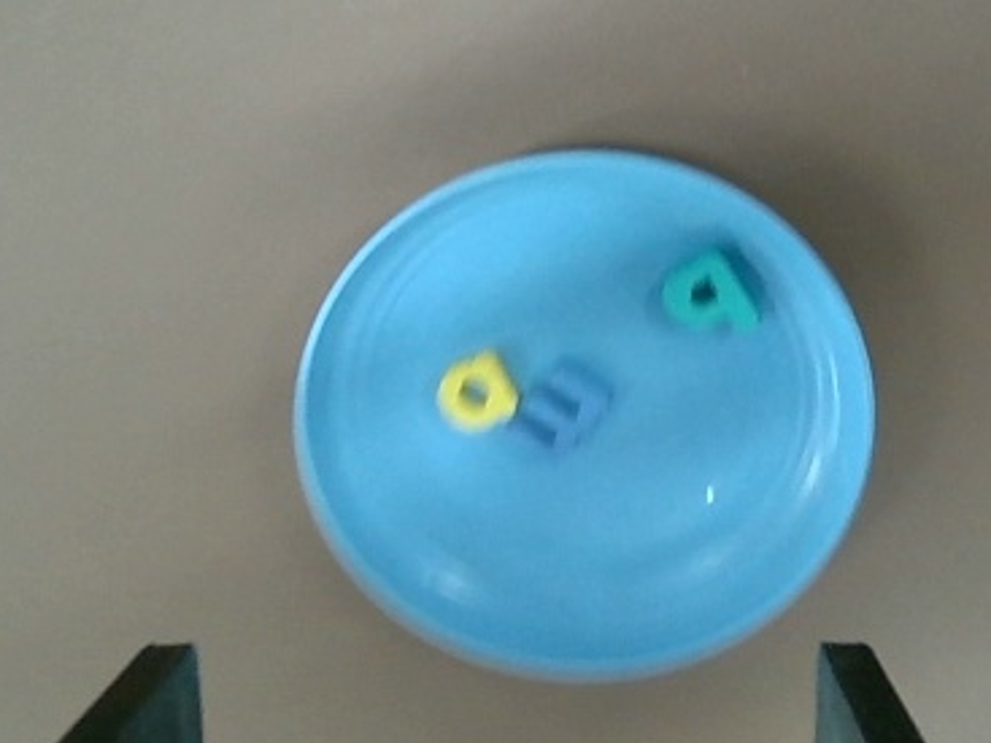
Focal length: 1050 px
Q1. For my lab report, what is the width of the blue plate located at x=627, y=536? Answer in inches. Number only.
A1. 7.7

